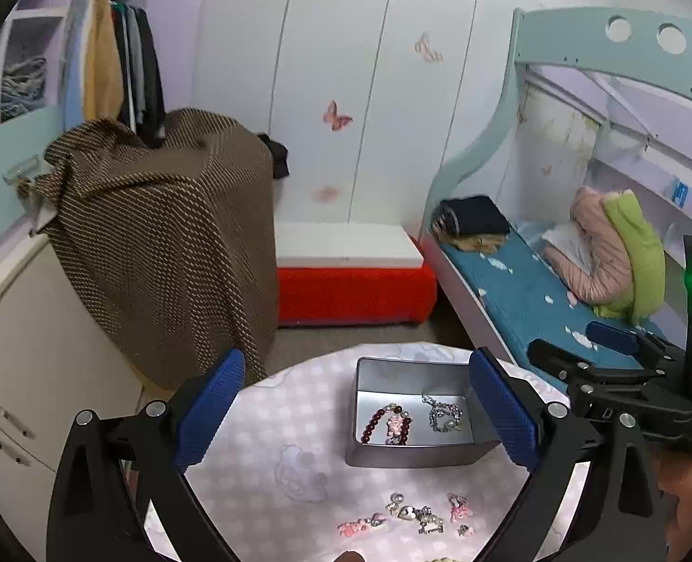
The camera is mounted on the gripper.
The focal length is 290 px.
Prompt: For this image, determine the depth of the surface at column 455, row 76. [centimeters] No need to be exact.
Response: 97

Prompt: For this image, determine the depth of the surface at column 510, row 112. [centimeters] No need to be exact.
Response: 105

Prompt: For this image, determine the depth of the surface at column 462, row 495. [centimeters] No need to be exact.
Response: 22

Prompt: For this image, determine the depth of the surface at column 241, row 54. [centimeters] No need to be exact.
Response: 81

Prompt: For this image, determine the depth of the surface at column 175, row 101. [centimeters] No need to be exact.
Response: 82

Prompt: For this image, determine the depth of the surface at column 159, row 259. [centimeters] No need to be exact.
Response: 49

